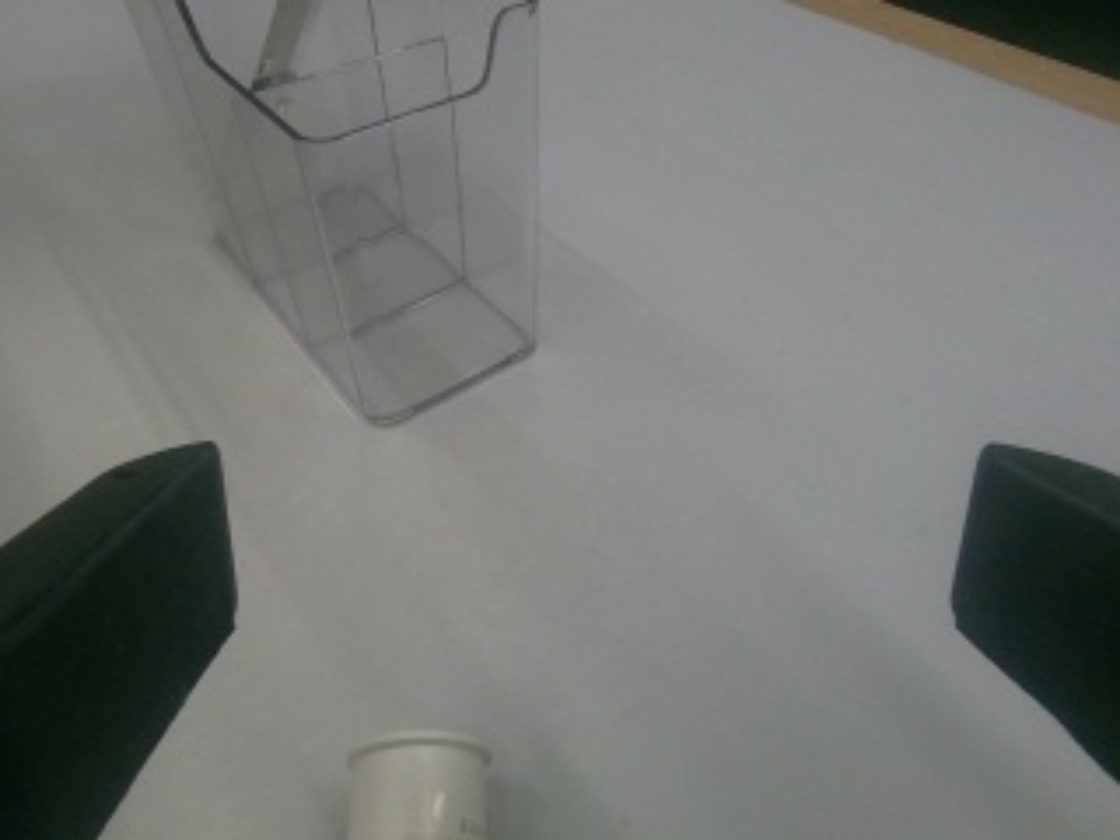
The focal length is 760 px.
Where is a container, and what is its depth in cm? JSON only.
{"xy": [355, 103], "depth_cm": 19.5}
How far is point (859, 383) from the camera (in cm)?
22.7
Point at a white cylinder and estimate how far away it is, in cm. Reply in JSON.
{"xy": [421, 768], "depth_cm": 13.0}
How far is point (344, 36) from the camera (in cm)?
23.1
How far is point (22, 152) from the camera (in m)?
0.327
